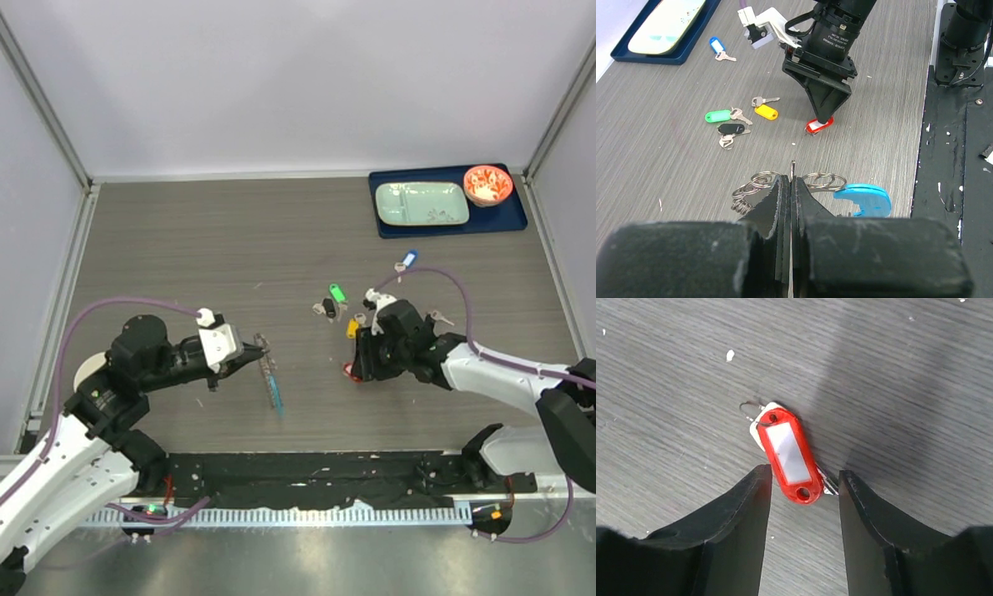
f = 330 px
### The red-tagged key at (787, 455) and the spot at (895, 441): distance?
~1.9 inches

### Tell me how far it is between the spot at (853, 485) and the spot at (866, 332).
~2.4 inches

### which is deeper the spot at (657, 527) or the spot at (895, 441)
The spot at (657, 527)

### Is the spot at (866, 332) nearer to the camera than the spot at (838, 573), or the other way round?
The spot at (866, 332)

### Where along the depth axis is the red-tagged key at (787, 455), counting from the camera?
~6.0 inches

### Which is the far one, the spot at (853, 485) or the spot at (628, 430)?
The spot at (628, 430)

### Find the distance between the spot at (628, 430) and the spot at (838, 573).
~5.6 inches

